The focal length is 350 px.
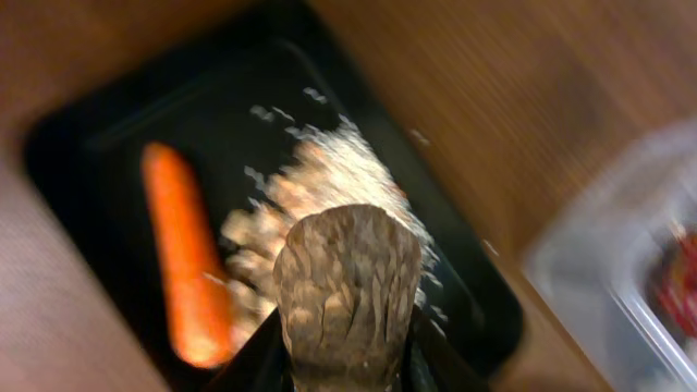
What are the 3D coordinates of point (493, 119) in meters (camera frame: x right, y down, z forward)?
(0.113, -0.061, 0.277)

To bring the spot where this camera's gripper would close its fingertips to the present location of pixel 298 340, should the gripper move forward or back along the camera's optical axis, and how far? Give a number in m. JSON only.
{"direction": "back", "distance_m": 0.026}

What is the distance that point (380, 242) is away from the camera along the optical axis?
72 millimetres

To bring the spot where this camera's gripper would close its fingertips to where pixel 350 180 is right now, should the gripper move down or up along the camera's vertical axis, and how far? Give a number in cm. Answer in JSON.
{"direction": "up", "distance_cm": 4.5}

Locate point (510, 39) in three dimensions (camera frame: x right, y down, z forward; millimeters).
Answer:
(132, -129, 289)

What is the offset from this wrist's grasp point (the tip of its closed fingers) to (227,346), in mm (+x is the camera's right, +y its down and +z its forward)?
(-66, 48, 97)

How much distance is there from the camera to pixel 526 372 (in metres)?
0.254

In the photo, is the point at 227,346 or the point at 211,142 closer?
the point at 227,346

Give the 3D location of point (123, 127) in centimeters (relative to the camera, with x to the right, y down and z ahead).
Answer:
(-15.0, -4.6, 23.3)

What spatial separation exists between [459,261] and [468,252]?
1.6cm

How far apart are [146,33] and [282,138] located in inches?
4.78

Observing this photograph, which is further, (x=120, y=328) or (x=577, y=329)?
(x=577, y=329)

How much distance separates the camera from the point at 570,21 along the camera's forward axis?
0.984 ft

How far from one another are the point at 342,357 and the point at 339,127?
0.655 ft

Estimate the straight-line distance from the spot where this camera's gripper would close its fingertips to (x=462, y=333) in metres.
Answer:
0.183

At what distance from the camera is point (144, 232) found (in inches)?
8.91

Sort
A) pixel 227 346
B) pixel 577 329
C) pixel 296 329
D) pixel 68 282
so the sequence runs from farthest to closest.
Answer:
pixel 577 329
pixel 68 282
pixel 227 346
pixel 296 329

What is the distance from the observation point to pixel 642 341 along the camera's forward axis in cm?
26.9

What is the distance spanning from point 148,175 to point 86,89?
73 millimetres

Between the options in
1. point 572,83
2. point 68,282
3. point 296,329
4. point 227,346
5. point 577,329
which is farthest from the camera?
point 572,83

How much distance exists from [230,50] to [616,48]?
321 mm

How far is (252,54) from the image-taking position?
0.823ft

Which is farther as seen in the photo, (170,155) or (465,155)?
(465,155)

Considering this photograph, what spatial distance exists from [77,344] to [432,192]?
0.788 ft

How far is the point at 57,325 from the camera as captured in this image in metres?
0.215

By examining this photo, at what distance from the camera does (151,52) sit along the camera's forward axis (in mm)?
244

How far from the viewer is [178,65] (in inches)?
9.28
